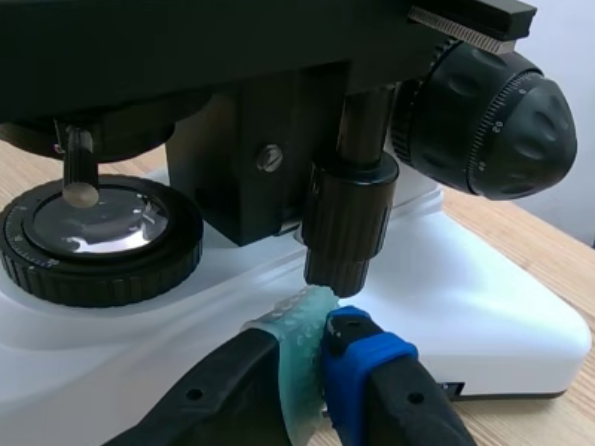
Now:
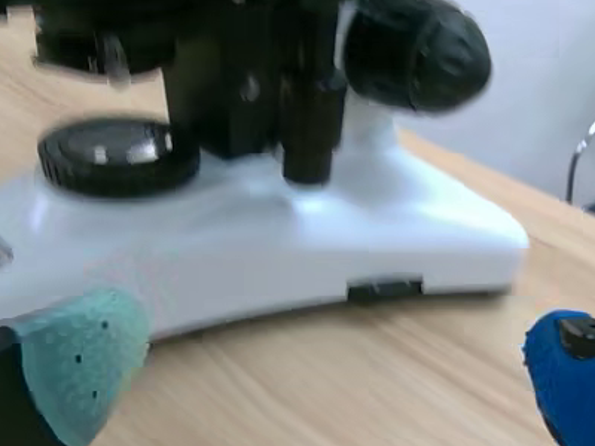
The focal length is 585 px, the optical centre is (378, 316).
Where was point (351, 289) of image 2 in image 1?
hidden
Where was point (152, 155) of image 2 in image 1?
[141, 239]
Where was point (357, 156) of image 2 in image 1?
[396, 229]
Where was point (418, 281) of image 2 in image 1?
[458, 385]
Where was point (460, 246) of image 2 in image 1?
[513, 348]
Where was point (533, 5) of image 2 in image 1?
[580, 11]
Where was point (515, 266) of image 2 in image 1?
[575, 370]
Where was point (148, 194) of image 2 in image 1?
[132, 299]
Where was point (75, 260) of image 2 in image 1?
[32, 389]
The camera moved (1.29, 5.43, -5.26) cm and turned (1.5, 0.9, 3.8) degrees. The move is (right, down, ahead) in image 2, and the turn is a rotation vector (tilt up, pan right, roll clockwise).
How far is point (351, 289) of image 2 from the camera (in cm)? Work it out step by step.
Match in image 1: hidden, so can't triangulate
Estimated depth ≈ 29.7 cm
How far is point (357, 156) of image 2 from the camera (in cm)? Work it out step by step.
Match in image 1: (396, 229)
Lens distortion: small
Corrected for the turn = (396, 229) rotated by (-1.5, -0.9, -3.8) degrees = (381, 244)
Disparity in y = 244 - 156 = 88 px
Pixels from centre = 244 - 316 = -72 px
Depth = (focal length · move down - pixels from centre · move ahead) / disparity = (585 · 5.43 - (-72) · (-5.26)) / 88 = (3176.55 - 378.72) / 88 = 2797.83 / 88 = 31.8 cm
